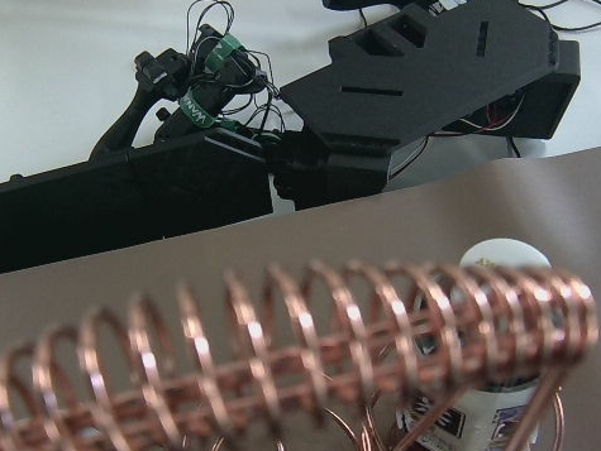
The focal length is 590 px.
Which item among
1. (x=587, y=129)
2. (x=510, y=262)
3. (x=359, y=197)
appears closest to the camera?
(x=510, y=262)

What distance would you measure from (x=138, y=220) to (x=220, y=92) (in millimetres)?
148

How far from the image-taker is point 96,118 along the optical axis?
2.319 ft

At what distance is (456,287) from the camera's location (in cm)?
9.8

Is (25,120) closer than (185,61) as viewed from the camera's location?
No

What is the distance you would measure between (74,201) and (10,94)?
35.3 centimetres

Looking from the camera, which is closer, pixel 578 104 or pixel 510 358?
pixel 510 358

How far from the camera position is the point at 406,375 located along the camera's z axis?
8.9 centimetres

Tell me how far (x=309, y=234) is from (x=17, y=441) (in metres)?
0.373

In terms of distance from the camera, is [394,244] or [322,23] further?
[322,23]

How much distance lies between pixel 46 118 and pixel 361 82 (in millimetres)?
409

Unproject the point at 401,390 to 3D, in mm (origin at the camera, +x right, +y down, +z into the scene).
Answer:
(15, 25, 90)

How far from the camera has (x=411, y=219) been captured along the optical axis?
461 mm

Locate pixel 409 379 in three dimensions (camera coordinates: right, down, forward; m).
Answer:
(0.016, 0.023, 0.089)

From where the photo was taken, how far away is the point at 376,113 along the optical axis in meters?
0.498

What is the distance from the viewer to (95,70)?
0.755m

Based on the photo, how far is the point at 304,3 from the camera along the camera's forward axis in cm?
80.7

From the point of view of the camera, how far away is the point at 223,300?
1.403ft

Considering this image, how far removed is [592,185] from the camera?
47.2 cm

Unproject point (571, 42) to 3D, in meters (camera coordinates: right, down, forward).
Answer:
(0.245, -0.166, 0.552)

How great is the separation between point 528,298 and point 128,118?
22.53 inches

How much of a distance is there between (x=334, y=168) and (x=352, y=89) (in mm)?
87

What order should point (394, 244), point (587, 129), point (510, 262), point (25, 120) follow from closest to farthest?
point (510, 262) < point (394, 244) < point (587, 129) < point (25, 120)
